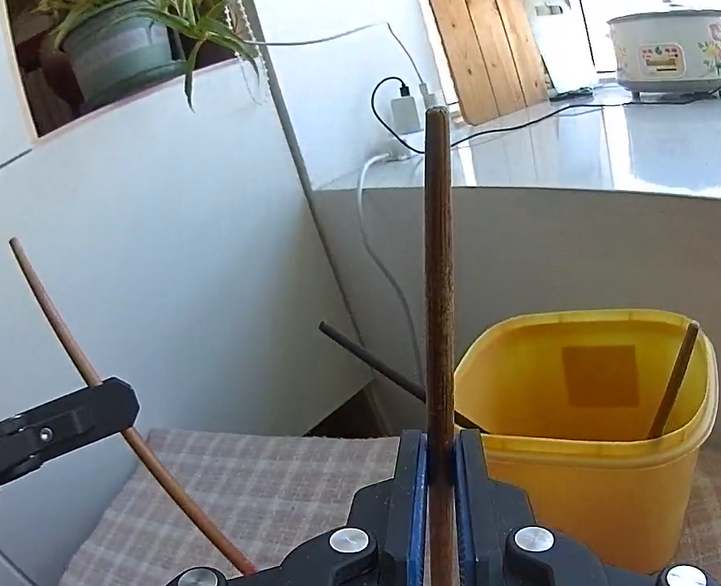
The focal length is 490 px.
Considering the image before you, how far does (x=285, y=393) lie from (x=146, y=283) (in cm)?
25.8

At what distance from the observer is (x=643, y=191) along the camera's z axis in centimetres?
31.2

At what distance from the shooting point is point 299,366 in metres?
0.702

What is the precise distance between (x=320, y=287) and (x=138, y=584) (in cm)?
46.3

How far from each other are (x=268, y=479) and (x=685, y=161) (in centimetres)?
48.8

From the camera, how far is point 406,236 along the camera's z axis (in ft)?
1.794

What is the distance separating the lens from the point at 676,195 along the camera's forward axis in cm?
29.1

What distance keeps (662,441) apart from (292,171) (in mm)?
571

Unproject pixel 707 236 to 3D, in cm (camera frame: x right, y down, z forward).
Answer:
(24.1, -4.4, 28.2)

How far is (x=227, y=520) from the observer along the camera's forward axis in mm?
412

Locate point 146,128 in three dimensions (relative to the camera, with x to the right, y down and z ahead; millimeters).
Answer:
(-257, -192, 519)

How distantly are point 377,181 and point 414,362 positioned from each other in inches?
9.64

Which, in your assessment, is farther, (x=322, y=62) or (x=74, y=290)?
(x=322, y=62)

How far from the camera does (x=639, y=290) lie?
1.139 feet

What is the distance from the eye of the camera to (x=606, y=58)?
0.960 m

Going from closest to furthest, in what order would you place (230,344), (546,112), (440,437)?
1. (440,437)
2. (230,344)
3. (546,112)

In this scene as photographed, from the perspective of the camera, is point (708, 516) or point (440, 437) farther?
point (708, 516)

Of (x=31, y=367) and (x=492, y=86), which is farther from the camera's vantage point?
(x=492, y=86)

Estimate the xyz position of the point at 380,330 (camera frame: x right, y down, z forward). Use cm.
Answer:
(2.8, 5.3, 68.8)

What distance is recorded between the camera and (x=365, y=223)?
59.4 cm

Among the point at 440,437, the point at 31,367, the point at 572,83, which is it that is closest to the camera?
the point at 440,437

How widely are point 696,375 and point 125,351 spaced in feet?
1.869

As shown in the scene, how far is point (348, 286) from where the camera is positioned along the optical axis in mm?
701
